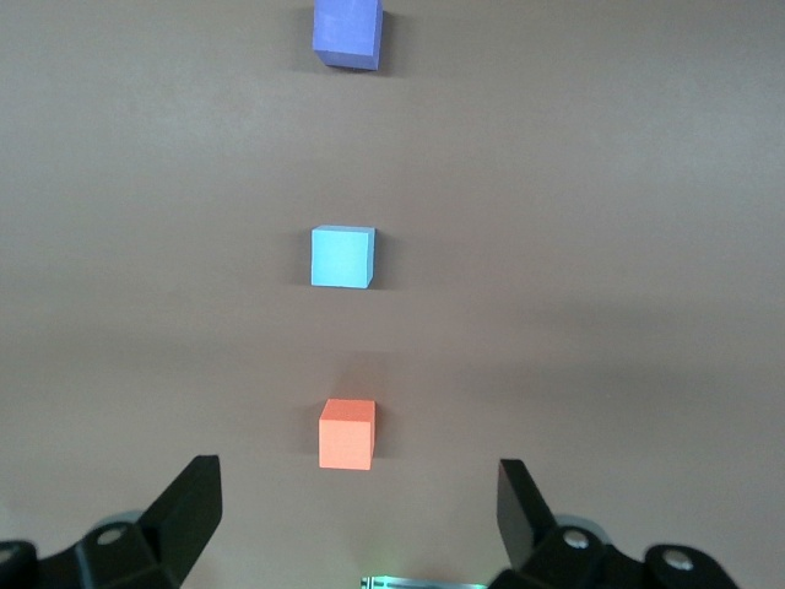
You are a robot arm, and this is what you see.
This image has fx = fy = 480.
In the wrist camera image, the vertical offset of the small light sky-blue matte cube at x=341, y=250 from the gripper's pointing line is 68 mm up.
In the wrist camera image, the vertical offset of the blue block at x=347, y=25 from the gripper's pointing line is 284 mm up.
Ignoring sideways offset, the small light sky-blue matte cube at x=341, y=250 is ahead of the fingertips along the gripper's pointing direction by 341 mm.
